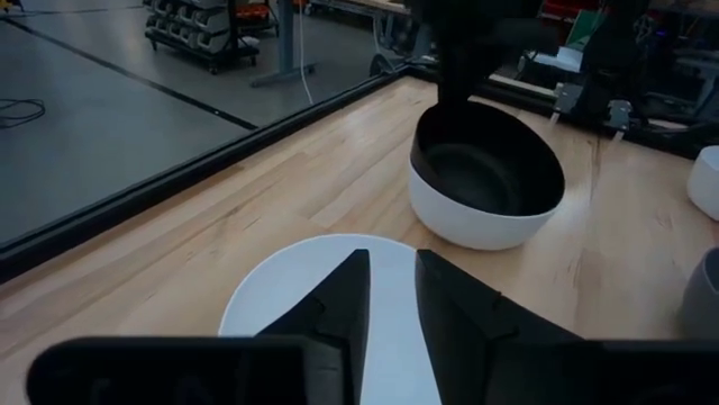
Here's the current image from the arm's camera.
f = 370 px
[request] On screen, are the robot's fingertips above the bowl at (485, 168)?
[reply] no
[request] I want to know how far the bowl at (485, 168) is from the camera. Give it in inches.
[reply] 16.3
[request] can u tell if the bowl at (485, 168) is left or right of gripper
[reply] right
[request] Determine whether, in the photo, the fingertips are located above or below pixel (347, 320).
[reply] above
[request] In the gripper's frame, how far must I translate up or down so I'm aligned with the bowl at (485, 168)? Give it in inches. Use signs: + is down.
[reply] 1.8
